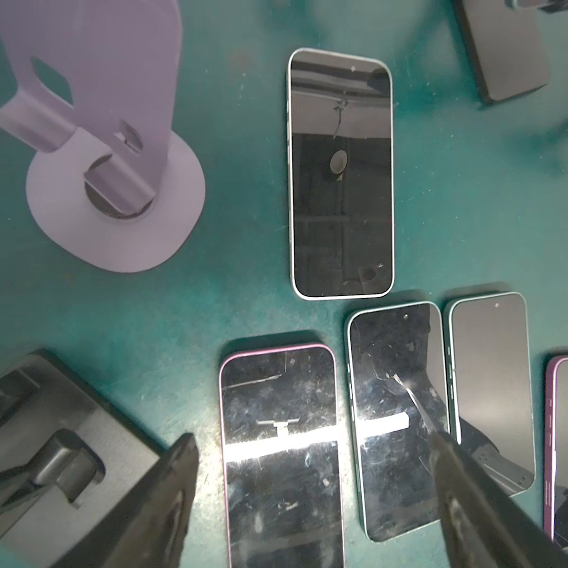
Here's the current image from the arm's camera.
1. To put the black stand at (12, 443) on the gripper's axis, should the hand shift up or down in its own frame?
down
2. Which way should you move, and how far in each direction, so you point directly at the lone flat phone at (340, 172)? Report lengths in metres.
0.021 meters right, 0.049 meters up
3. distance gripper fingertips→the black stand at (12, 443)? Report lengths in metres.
~0.160 meters
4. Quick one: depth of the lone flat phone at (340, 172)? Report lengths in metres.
~0.210 meters
